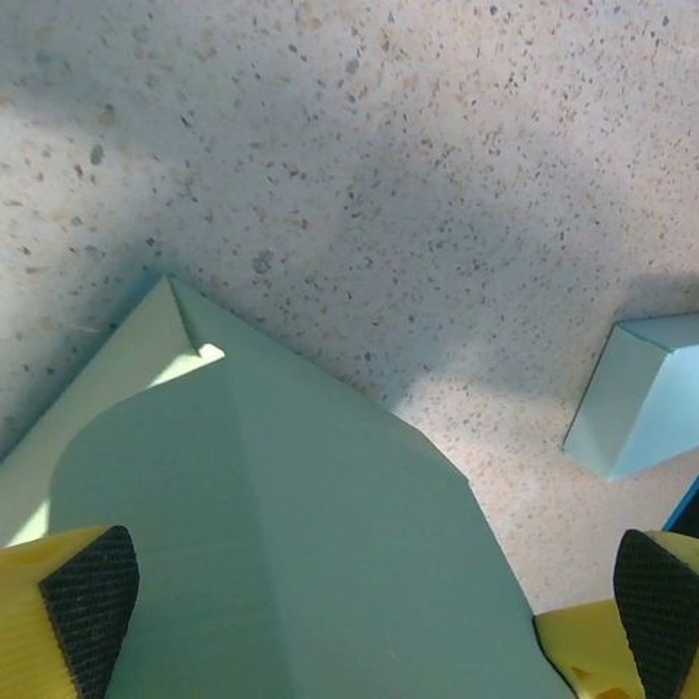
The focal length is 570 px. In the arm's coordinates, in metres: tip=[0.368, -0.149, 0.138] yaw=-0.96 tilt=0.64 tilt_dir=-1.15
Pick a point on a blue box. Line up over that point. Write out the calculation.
Blue box: at (669, 379)
Where the gripper would land: (208, 359)
Error right in the image: about 0.284 m
Error up in the image: about -0.133 m
Image right, in the arm's axes = (cos(yaw), sin(yaw)) = (cos(-0.96), sin(-0.96)) = (0.574, -0.819)
Image up, in the arm's axes = (-sin(yaw), cos(yaw)) = (0.819, 0.574)
Move = error right * image right + error up * image up = 0.284 * (0.574, -0.819) + (-0.133) * (0.819, 0.574) = (0.054, -0.309) m
Goal = tip + move = (0.368, -0.149) + (0.054, -0.309) = (0.422, -0.458) m
Length of the move = sqrt(0.054^2 + (-0.309)^2) = 0.314 m
Lined up to begin with (within 0.02 m)? 0.314 >= 0.02, so no
